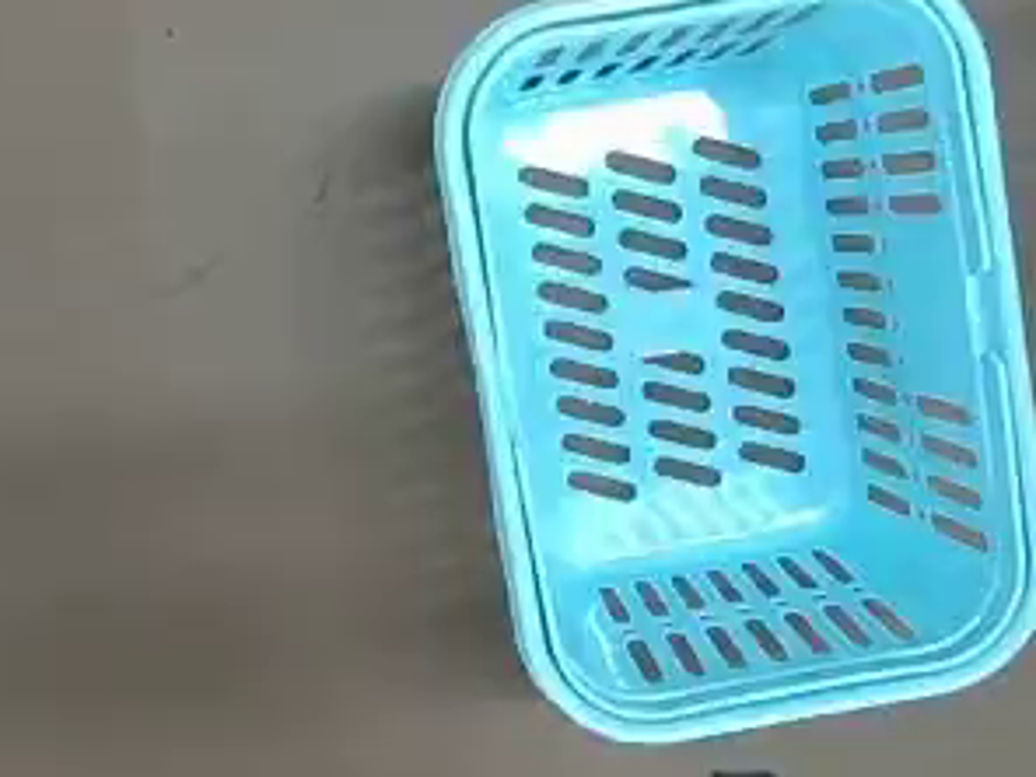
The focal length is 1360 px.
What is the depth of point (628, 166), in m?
0.630
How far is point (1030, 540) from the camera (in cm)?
49.8
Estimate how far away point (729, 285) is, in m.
0.636
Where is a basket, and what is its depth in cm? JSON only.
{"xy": [743, 344], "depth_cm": 63.9}
